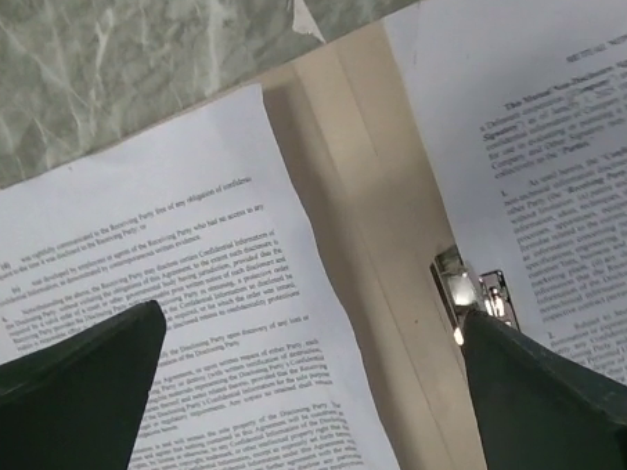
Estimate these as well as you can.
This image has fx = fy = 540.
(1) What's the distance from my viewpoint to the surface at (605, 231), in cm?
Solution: About 23 centimeters
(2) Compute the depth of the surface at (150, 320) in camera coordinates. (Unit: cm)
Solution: About 14 centimeters
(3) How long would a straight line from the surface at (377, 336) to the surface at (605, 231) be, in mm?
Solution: About 112 millimeters
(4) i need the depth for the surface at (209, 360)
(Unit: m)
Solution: About 0.27 meters
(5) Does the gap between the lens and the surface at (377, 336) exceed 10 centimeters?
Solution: Yep
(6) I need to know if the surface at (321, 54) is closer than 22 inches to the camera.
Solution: Yep
